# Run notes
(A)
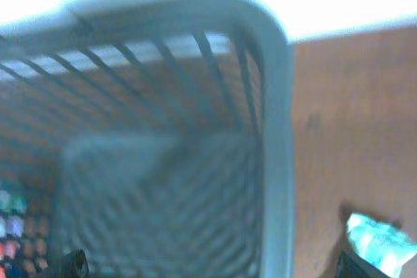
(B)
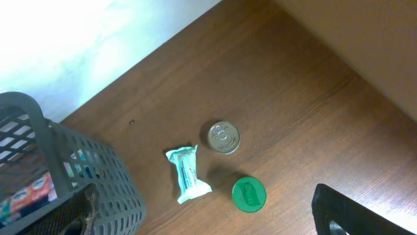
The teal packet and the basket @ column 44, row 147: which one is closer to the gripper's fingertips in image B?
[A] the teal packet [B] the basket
[B]
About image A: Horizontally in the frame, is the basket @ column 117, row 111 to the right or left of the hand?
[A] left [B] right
[A]
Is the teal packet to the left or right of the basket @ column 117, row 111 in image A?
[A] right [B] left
[A]
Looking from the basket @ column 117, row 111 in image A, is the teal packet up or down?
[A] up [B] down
[B]
